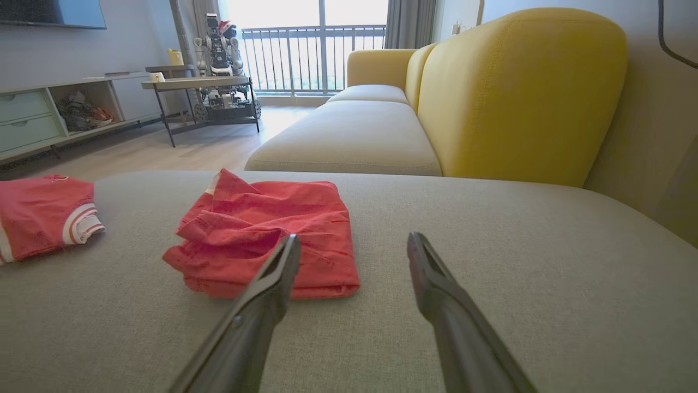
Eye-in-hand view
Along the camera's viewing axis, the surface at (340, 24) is 319.0 centimeters out.
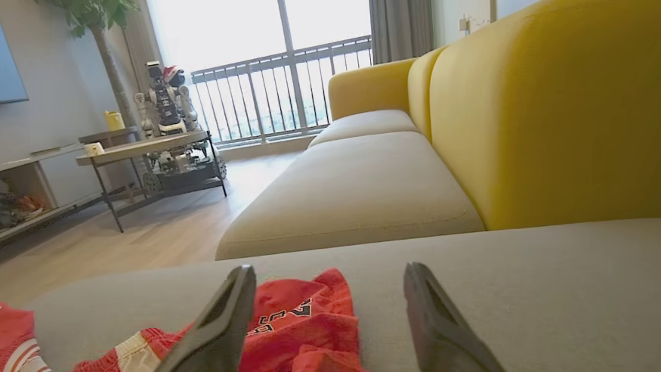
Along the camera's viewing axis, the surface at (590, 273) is 36.6 centimeters out.
